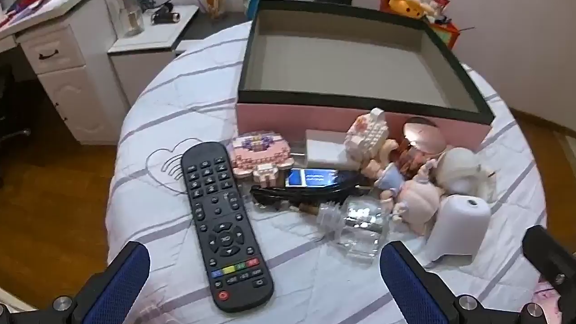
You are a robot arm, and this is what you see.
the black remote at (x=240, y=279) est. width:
4.0 centimetres
